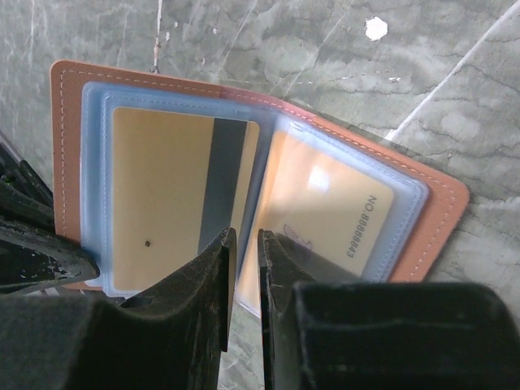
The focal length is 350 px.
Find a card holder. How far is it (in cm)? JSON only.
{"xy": [315, 168], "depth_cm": 13.1}
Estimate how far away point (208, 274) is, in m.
0.094
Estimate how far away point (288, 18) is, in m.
0.131
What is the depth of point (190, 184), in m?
0.142
